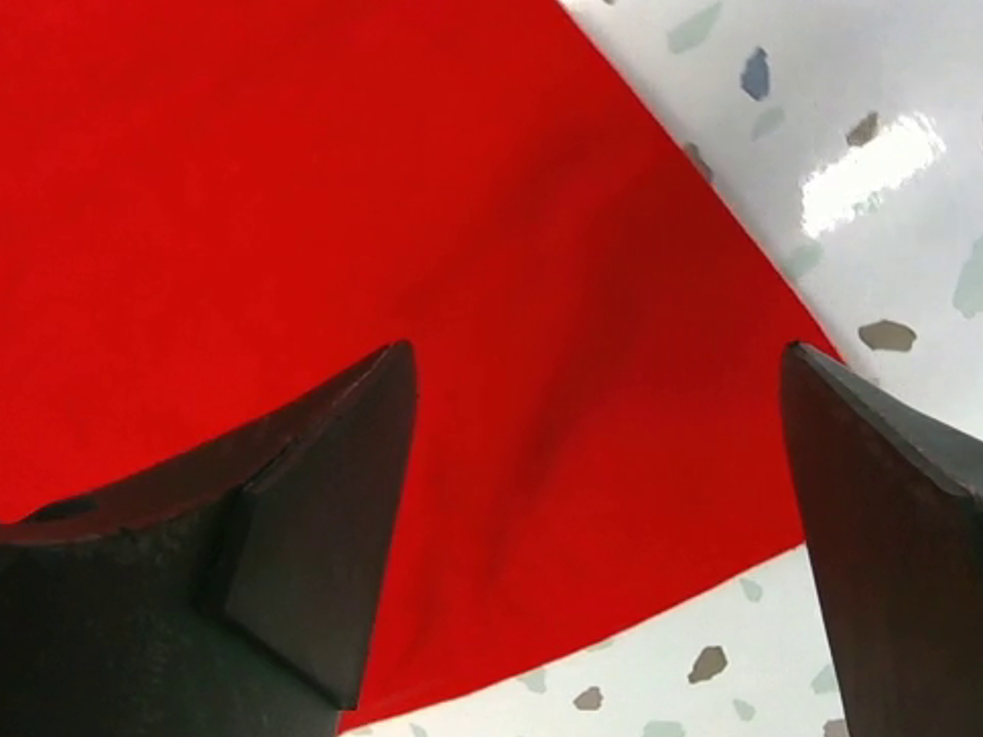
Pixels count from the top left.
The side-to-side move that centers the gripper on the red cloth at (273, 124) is 7.8 cm to the left.
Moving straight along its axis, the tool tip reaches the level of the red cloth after 6.8 cm.
